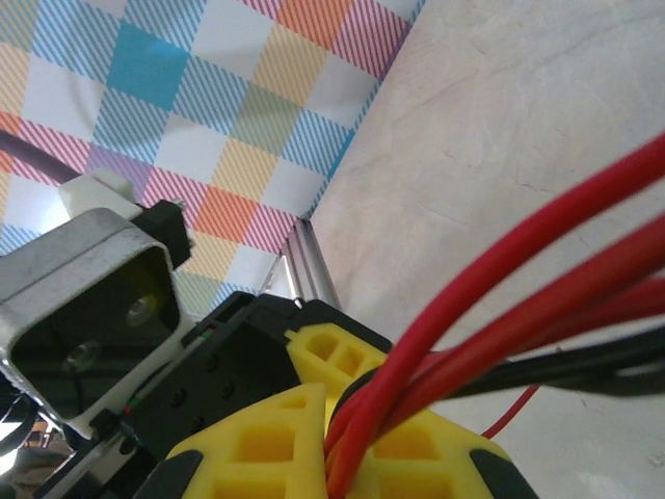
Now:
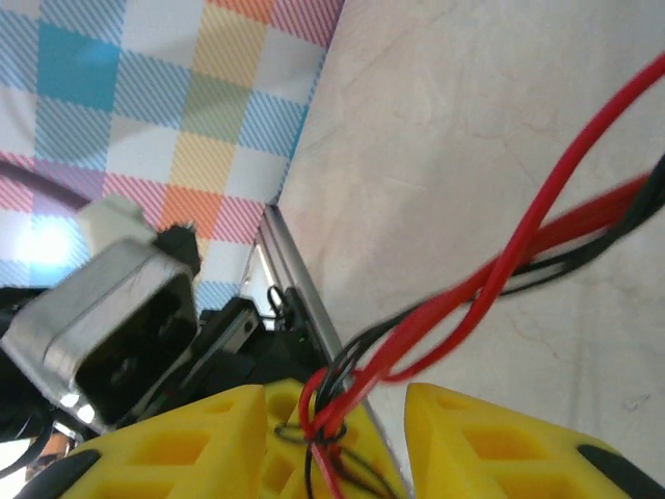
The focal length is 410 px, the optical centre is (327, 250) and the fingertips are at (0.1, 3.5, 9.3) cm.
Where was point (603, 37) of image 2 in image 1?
[663, 116]
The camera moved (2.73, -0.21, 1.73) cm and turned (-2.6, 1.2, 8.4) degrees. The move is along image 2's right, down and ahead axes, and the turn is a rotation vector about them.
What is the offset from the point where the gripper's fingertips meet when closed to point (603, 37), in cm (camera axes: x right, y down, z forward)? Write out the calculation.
In image 1: (663, 116)
Lens distortion: small
Without the rotation = (663, 116) rotated by (2.6, -1.2, -8.4) degrees = (631, 50)
Shift in x = 631 - 603 = 28 px
Pixels from centre = 631 - 327 = 304 px
Depth = (focal length * move right - pixels from centre * move ahead) / shift = (410 * 2.73 - 304 * 1.73) / 28 = (1119.3 - 525.92) / 28 = 593.38 / 28 = 21.2 cm
Right of the camera: about 14.4 cm
Down from the camera: about -11.2 cm
From the fingertips = (right, down, depth) - fingertips = (14.4, -11.2, 21.2) - (0.1, 3.5, 9.3) = (14.3, -14.7, 11.9) cm
Between the fingers? no
